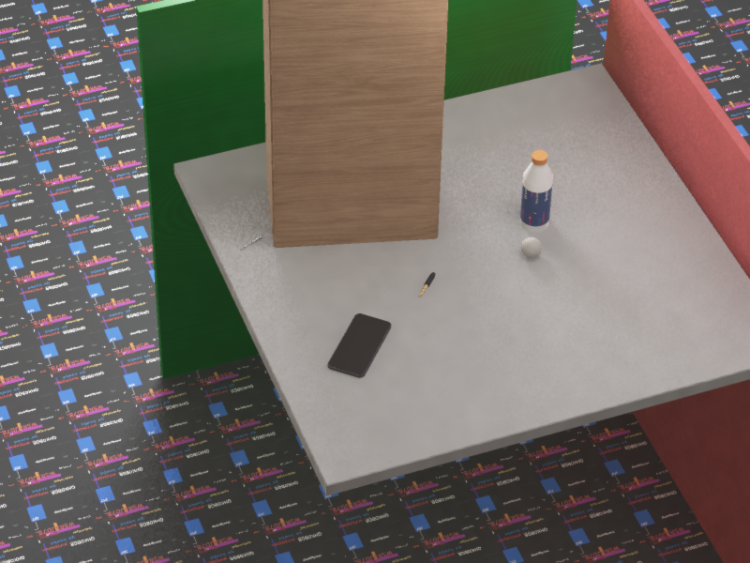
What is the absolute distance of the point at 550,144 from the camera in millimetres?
4978

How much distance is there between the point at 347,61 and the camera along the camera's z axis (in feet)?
14.583

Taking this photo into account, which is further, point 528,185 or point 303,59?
point 528,185

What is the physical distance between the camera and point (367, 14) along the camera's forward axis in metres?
4.374

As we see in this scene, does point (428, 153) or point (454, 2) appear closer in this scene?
point (428, 153)

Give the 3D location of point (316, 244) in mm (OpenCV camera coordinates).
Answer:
(-113, -71, 4755)

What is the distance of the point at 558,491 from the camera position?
5351 mm

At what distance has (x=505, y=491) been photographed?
17.550 feet

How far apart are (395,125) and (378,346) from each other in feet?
1.343

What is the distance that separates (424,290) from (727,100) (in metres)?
1.875

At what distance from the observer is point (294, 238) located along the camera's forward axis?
186.60 inches

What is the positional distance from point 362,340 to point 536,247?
40.3cm

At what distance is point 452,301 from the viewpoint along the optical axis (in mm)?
4654

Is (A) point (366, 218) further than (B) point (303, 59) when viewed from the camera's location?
Yes

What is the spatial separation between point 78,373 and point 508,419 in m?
1.457

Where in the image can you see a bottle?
(536,193)

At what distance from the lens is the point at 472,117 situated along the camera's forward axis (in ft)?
16.512

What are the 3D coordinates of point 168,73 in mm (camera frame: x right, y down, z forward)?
(-415, -417, 4970)
